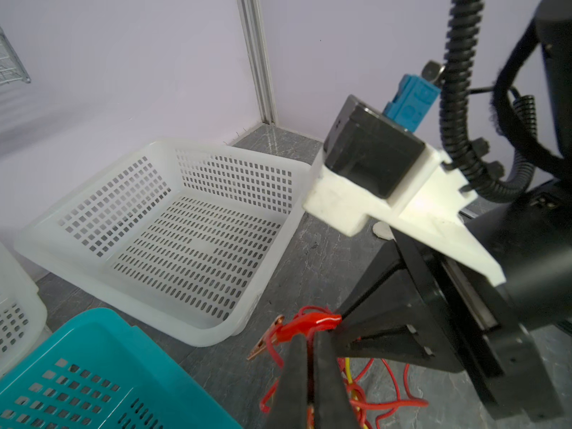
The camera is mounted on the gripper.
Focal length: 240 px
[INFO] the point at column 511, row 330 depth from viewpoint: 7.9 centimetres
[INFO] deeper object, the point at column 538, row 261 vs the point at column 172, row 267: the point at column 172, row 267
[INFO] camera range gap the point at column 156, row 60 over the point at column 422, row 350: 35.0 centimetres
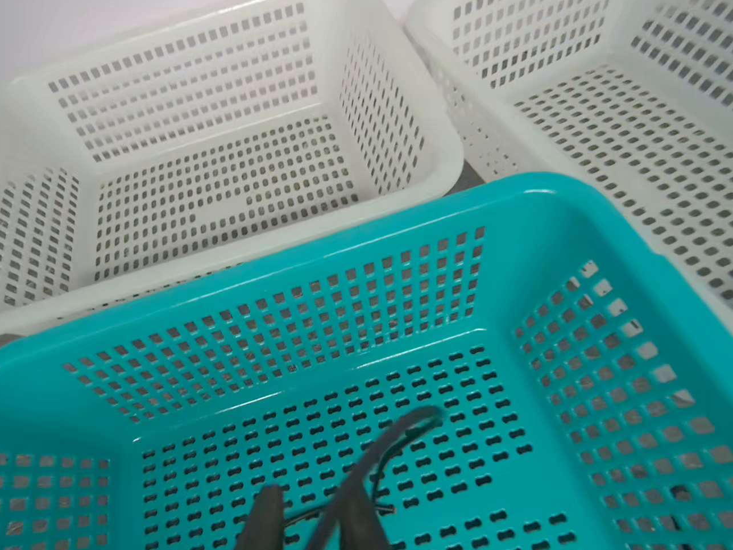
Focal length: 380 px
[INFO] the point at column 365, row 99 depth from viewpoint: 33.9 centimetres
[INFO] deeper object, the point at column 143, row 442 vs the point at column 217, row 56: the point at column 217, row 56
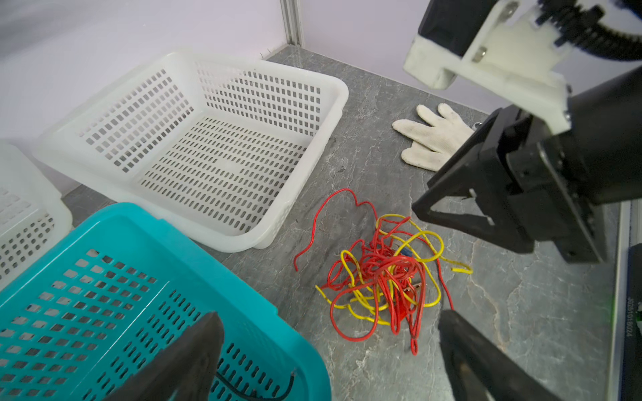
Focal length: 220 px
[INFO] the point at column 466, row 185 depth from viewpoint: 13.6 centimetres
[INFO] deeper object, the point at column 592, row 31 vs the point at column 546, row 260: the point at column 546, row 260
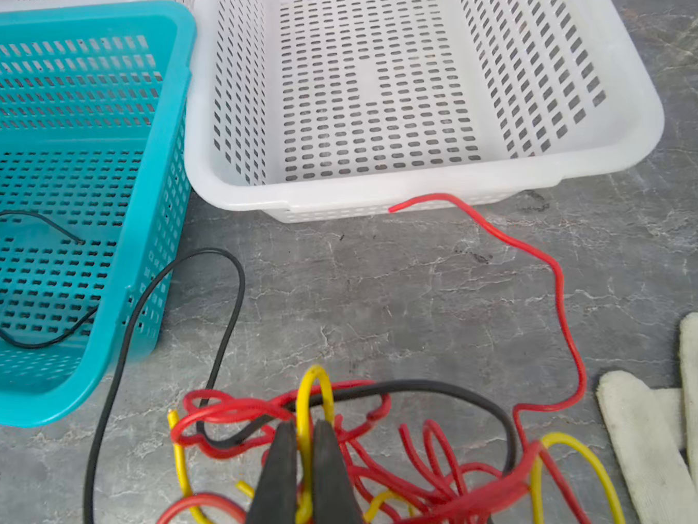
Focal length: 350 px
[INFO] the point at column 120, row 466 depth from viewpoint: 23.3 centimetres
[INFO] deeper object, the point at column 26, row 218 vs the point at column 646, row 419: the point at column 26, row 218
